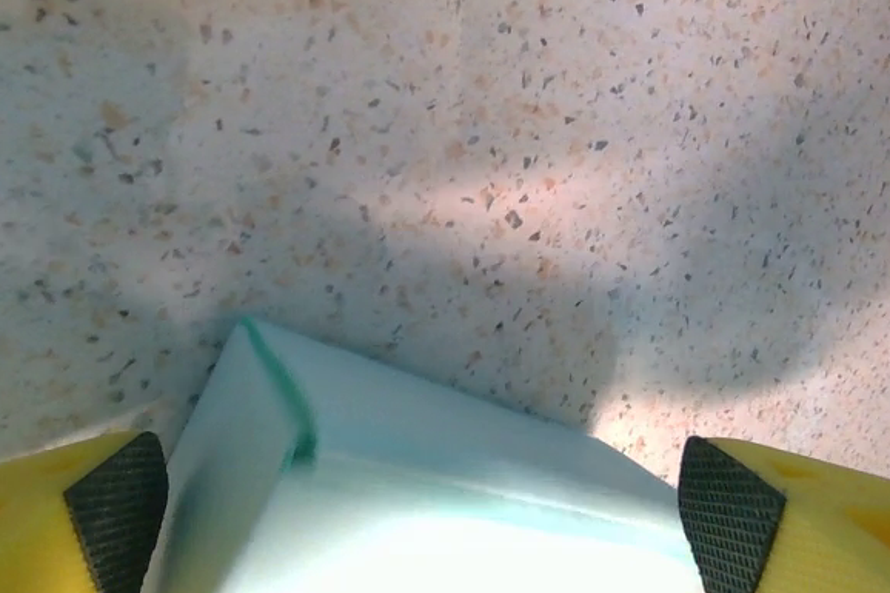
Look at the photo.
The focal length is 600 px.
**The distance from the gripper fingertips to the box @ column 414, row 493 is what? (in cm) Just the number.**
1.1

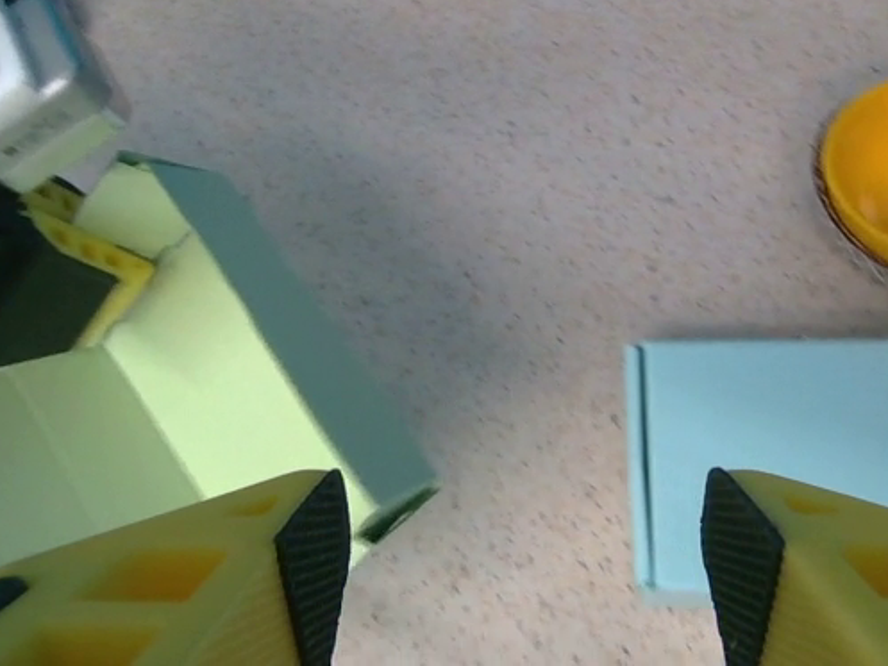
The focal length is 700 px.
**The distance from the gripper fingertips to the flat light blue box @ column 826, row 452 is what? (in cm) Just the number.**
23.2

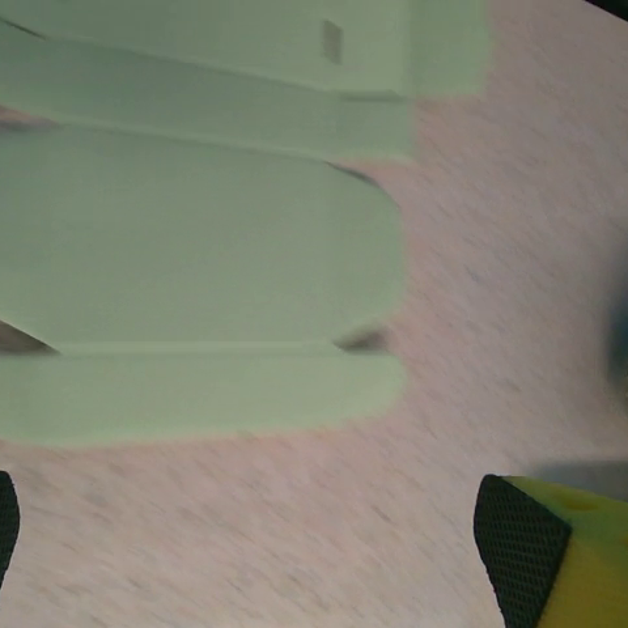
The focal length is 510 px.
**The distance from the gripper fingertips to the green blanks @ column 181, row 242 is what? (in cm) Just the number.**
16.8

